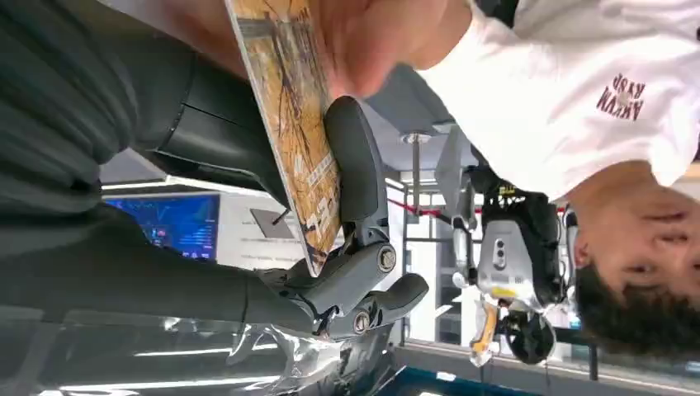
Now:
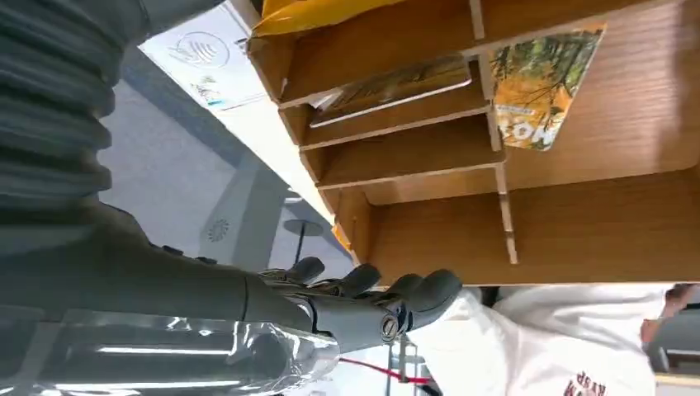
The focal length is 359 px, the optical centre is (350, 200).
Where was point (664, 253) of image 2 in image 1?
out of view
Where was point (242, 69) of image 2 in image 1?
out of view
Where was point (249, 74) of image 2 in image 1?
out of view
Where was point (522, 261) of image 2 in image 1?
out of view
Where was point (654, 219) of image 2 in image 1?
out of view
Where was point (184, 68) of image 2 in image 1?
out of view
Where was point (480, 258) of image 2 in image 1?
out of view
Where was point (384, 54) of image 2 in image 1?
out of view
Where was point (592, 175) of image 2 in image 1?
out of view
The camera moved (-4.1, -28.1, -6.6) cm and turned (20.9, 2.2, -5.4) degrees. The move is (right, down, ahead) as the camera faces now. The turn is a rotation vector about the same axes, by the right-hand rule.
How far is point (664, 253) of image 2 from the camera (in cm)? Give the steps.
In image 1: out of view, so can't triangulate
Depth by eye ≈ 17.8 cm
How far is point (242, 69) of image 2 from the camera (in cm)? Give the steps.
In image 1: out of view, so can't triangulate
Depth by eye ≈ 22.8 cm
